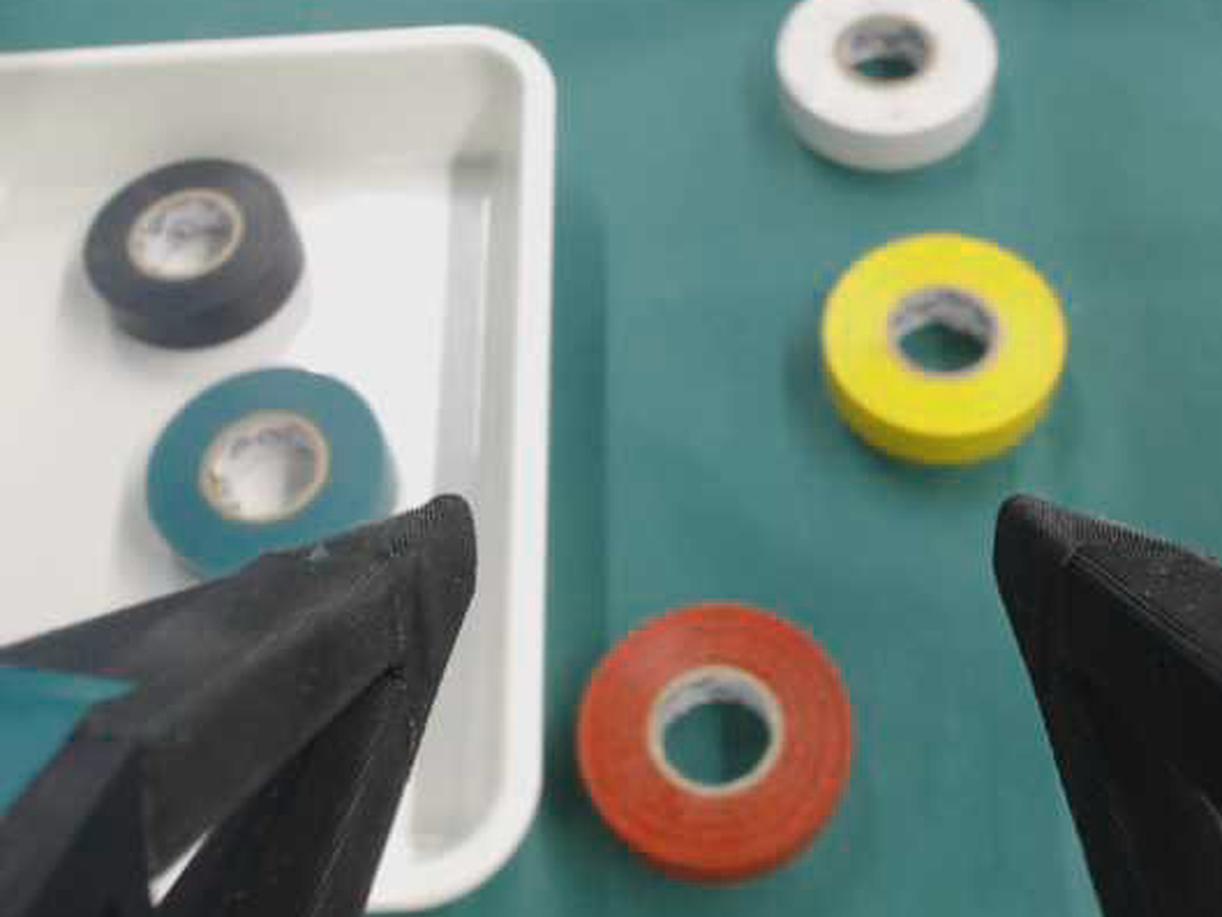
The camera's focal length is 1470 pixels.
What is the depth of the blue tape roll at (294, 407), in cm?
42.7
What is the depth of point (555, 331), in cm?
48.3
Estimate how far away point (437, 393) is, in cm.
47.1
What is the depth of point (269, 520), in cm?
42.9
